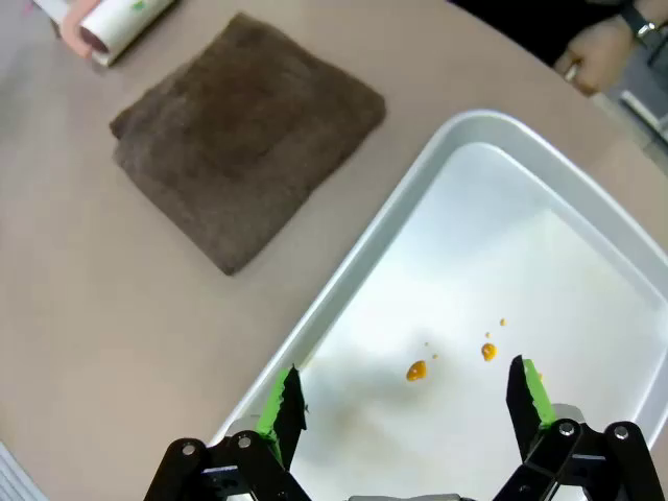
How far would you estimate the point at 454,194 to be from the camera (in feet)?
0.836

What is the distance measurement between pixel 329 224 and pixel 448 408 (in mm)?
147

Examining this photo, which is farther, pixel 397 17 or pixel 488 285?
pixel 397 17

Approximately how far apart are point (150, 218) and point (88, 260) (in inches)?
2.49

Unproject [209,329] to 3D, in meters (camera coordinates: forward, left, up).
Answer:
(0.245, 0.080, -0.045)

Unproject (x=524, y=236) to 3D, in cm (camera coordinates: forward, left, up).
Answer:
(24.9, -14.1, 1.8)

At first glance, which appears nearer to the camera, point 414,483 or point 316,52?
point 414,483

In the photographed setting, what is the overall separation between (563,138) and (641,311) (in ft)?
0.523

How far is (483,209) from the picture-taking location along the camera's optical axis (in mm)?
253

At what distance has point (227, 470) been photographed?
8.3 centimetres

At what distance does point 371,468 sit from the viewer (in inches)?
8.96

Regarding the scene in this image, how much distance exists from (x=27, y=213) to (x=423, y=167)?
331mm

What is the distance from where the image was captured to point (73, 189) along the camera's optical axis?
0.866ft

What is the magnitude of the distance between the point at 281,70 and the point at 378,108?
0.260 feet

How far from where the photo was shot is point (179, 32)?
0.286m

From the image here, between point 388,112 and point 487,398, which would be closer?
point 487,398

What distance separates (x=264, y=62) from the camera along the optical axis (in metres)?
0.264

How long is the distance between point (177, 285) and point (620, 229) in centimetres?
34.2

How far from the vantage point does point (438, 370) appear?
23.7 cm

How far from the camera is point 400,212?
0.241m

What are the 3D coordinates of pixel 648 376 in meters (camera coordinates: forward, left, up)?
(0.228, -0.271, -0.097)
